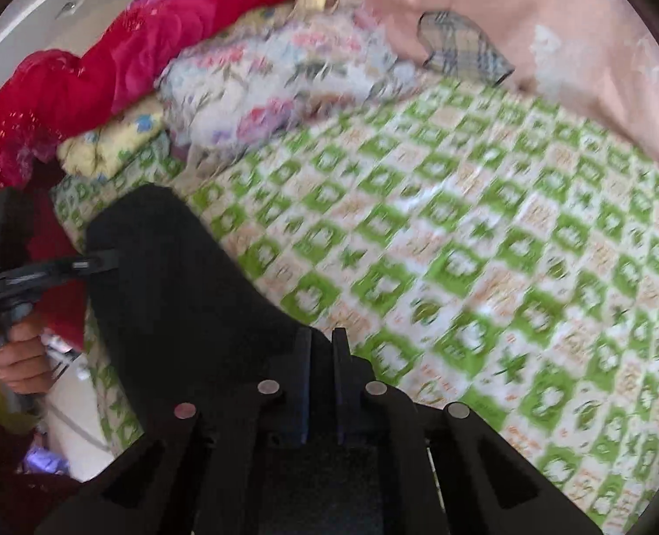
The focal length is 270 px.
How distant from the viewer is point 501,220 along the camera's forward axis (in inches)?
8.36

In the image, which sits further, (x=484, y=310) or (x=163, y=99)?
(x=163, y=99)

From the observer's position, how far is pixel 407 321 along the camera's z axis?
7.62 inches

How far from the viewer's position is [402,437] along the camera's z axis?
5.7 centimetres

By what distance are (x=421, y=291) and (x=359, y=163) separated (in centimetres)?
17.7

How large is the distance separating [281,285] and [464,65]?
435 mm

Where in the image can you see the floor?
[72, 415]

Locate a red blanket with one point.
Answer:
(81, 86)

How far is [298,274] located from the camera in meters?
0.24

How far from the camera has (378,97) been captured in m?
0.37

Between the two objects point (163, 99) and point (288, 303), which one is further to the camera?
point (163, 99)

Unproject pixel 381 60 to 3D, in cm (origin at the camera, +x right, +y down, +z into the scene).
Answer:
(10.2, -38.8, 39.1)

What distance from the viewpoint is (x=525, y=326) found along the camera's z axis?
0.16m

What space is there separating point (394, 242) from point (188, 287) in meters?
0.17

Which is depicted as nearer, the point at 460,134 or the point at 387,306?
the point at 387,306

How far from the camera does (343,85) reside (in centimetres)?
36.1

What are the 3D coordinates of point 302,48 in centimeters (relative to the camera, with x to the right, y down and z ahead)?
(-4.1, -36.2, 33.8)

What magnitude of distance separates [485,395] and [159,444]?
0.599 feet

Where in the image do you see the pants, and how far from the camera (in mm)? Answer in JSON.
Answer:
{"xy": [168, 283], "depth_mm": 177}

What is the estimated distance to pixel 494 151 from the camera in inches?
9.71

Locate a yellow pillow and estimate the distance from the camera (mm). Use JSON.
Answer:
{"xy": [107, 143], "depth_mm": 298}
